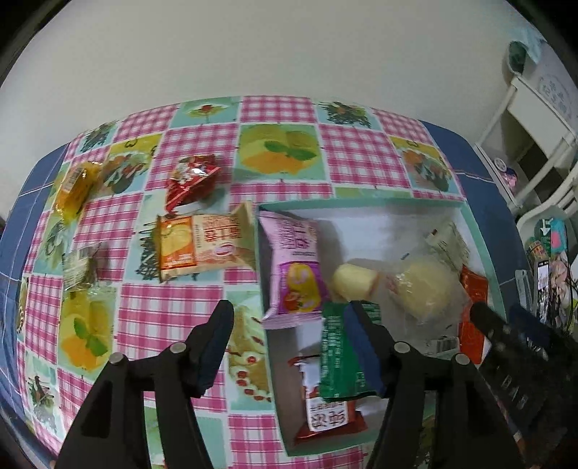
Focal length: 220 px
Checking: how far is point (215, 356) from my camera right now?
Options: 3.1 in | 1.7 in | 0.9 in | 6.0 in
3.1 in
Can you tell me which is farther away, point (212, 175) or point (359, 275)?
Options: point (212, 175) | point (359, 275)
point (212, 175)
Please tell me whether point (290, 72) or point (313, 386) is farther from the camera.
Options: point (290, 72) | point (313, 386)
point (290, 72)
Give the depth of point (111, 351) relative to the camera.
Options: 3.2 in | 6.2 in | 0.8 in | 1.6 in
6.2 in
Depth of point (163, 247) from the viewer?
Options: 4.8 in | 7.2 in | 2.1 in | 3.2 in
7.2 in
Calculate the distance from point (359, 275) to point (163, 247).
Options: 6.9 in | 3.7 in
6.9 in
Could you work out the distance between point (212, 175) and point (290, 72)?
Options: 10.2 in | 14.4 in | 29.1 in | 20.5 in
10.2 in
